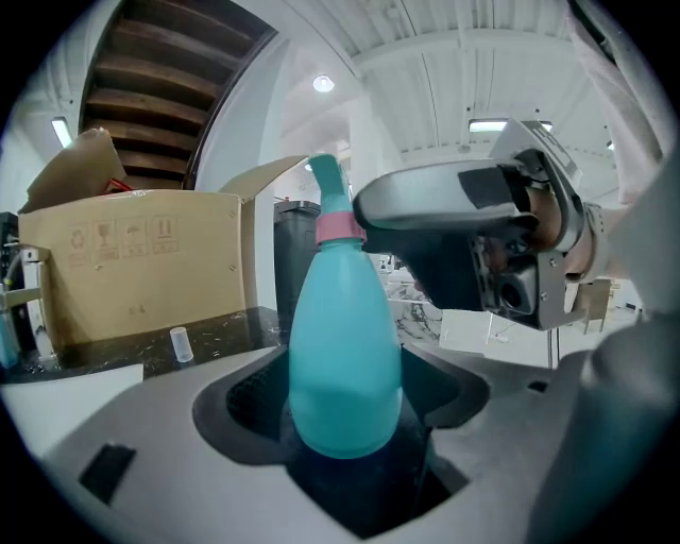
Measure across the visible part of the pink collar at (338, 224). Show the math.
True size: about 1.4 cm
Opposite edges: (338, 211), (340, 238)
Apparent size = sqrt((340 - 338)^2 + (238 - 211)^2) = 27 px
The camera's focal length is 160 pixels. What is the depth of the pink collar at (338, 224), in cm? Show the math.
Depth = focal length * true size / apparent size = 160 * 1.4 / 27 = 8.3 cm
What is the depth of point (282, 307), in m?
0.90
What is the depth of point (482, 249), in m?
0.11
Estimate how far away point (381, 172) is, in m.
1.24
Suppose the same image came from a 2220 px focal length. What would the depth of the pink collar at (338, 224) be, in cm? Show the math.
Depth = focal length * true size / apparent size = 2220 * 1.4 / 27 = 115.1 cm
